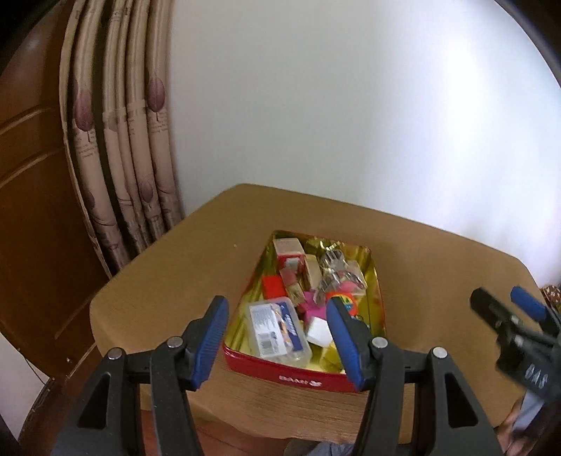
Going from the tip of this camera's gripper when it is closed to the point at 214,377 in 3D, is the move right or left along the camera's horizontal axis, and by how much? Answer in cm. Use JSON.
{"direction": "left", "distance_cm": 7.2}

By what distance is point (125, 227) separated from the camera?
65.2cm

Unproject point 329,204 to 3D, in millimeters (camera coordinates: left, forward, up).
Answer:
(-150, 612, 110)

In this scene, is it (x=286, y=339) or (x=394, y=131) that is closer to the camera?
(x=286, y=339)

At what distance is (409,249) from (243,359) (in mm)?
430

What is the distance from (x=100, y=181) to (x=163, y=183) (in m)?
0.27

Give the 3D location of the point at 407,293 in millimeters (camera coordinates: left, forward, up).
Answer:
(-225, 315, -91)

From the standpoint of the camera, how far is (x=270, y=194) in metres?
0.65

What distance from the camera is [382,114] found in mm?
448

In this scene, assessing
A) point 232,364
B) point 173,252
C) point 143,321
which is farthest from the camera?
point 173,252

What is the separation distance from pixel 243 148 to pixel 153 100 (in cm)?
38.7

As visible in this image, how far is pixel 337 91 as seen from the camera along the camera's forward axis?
45.3 cm

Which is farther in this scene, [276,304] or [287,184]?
[287,184]

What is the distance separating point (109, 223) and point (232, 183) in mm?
469

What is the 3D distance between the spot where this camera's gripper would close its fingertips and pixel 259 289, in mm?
182

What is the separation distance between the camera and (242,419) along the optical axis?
0.16 m

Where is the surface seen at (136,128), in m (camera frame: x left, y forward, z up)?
(0.481, 0.533, 0.384)

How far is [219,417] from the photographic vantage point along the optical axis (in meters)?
0.16

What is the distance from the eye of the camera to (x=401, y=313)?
28.0 centimetres

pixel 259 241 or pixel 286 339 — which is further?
pixel 259 241

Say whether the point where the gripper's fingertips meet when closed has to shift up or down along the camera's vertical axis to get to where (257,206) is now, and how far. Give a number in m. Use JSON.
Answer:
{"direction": "up", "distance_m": 0.130}

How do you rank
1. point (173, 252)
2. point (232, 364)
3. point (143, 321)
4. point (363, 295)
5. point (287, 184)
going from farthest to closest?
point (287, 184)
point (173, 252)
point (363, 295)
point (143, 321)
point (232, 364)

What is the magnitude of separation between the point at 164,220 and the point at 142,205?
0.449 feet

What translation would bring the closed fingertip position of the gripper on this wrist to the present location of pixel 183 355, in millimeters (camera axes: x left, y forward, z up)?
(36, -63, -8)

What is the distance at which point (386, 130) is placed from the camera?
1.538 ft

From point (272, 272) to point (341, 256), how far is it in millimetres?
112

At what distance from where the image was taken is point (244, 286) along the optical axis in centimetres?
32.6
